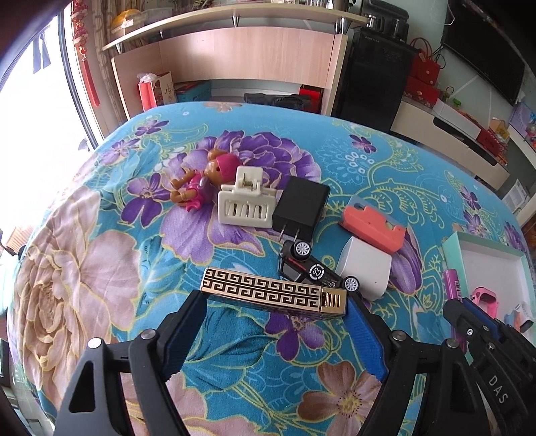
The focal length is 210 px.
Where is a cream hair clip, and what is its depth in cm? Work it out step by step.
Location: (246, 201)
Edges: (244, 226), (249, 166)
Apparent span = sqrt((249 - 244)**2 + (226 - 166)**2) = 60 px
Real span ~ 5.4 cm
Depth = focal length * real span / apparent span = 210 * 5.4 / 60 = 18.9 cm
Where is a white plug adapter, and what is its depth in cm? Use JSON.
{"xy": [363, 272], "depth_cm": 14.8}
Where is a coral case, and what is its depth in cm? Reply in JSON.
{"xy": [372, 228], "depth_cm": 17.9}
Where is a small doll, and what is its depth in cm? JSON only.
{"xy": [201, 181], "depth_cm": 18.4}
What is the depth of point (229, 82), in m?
1.242
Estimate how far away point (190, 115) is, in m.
0.309
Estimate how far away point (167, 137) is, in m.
0.269
